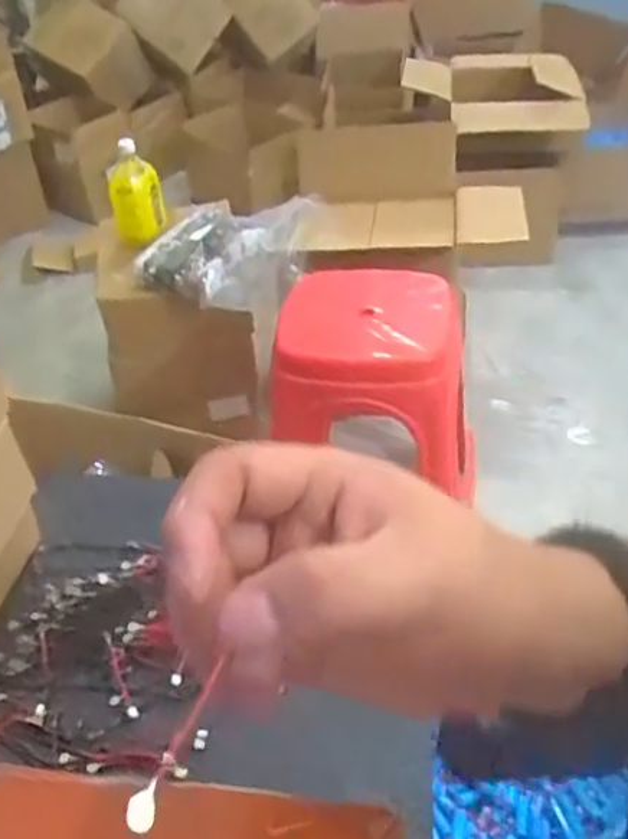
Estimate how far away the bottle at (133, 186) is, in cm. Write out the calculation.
Edge pixels: (122, 137), (146, 246)
Actual span ~ 21.3 cm
Span in the image = sqrt((146 - 122)**2 + (246 - 137)**2) = 112 px
Focal length ~ 810 px
Distance from the camera = focal length * actual span / span in the image = 810 * 21.3 / 112 = 154.0 cm
